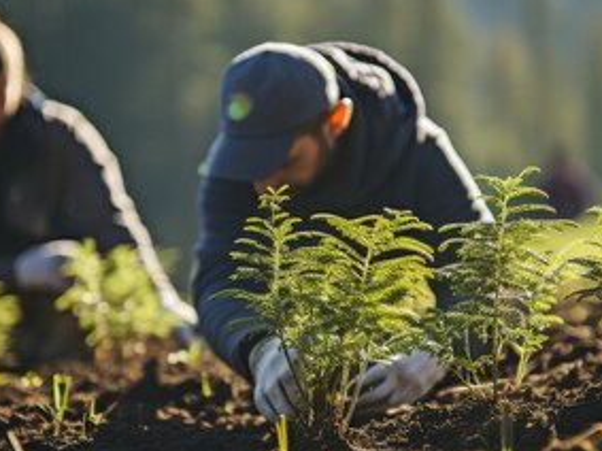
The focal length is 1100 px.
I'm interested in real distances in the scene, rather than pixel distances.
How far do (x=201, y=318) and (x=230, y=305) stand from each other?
175 mm

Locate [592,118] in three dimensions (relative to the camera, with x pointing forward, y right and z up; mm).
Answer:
(74235, 19926, 7354)

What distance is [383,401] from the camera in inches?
124

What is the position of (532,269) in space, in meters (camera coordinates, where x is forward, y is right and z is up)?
(2.77, 0.59, -0.11)

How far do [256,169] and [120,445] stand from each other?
0.97 m

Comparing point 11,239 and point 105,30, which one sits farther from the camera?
point 105,30

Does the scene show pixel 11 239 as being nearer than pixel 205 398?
No

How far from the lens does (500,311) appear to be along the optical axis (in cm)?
279

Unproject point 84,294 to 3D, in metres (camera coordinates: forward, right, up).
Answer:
(4.93, -0.96, -0.31)

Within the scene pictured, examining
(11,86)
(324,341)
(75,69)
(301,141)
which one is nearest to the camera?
(324,341)

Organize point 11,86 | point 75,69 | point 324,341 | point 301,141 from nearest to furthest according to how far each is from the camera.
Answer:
point 324,341 → point 301,141 → point 11,86 → point 75,69

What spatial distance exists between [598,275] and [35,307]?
4.10 meters

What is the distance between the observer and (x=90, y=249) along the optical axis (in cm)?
519

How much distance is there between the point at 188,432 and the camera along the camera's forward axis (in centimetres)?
326

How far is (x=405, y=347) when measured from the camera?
270cm

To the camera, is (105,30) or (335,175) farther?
(105,30)

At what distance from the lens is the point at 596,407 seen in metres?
2.83

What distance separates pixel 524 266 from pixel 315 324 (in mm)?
540

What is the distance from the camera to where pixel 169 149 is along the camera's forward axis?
168 ft

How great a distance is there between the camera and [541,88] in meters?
73.0

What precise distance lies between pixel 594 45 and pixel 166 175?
120 ft

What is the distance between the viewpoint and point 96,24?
52811 millimetres

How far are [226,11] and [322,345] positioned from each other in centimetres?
5407
